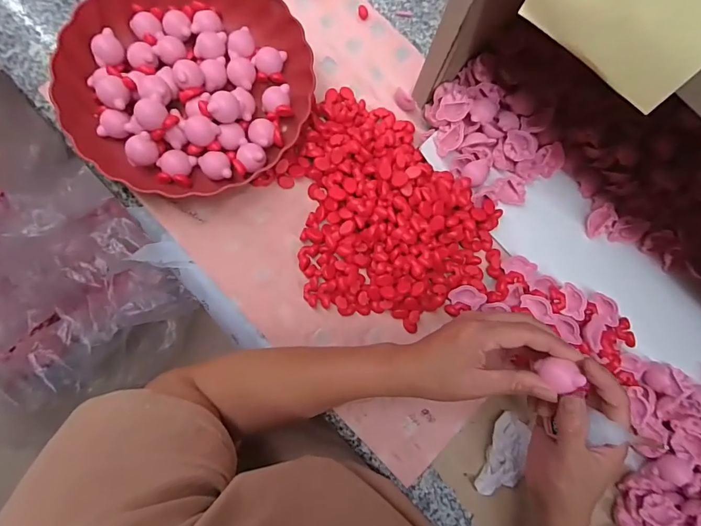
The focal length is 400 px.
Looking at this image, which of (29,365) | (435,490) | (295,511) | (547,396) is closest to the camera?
(295,511)

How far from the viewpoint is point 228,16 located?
0.445 m

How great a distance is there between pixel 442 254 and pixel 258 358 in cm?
20.7

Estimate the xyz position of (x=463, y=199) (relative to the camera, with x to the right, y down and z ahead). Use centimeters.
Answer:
(11.7, -6.6, 41.3)

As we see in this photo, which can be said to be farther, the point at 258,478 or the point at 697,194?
the point at 697,194

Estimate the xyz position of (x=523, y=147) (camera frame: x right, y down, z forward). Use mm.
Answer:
(181, -120, 417)

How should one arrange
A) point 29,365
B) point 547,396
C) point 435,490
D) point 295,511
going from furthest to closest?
point 29,365 > point 435,490 > point 547,396 > point 295,511

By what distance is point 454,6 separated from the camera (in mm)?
322

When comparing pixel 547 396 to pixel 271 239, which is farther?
pixel 271 239

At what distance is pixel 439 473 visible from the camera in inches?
15.72

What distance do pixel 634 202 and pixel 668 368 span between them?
175 mm

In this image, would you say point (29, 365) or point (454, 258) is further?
point (29, 365)

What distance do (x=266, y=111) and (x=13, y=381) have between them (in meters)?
0.837

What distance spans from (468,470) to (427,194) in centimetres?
28.1

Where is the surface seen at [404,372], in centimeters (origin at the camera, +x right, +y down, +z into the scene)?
(4.5, 9.0, 33.1)

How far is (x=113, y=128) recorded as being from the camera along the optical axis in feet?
1.338

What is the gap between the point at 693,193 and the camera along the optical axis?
419 millimetres

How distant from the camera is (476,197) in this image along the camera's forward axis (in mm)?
425

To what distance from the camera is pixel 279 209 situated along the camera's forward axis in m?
0.431

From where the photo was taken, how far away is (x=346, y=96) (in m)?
0.444

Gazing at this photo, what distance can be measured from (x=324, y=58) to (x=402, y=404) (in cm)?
39.2

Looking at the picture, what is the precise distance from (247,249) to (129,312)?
0.553 m

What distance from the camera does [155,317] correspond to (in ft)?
2.853
